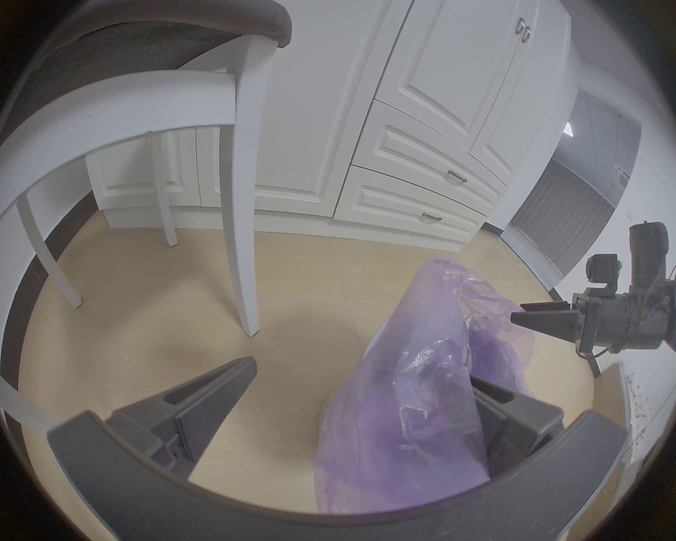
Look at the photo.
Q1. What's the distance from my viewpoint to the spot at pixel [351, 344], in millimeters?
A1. 389 millimeters

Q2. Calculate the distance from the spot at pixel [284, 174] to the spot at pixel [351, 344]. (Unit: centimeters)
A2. 45.6 centimeters

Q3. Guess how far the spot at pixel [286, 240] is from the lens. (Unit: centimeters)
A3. 57.9 centimeters

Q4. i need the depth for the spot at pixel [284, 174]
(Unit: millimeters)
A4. 441 millimeters

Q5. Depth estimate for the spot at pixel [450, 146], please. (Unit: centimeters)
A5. 45.4 centimeters

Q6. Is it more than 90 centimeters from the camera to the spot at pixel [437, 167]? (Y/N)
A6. N

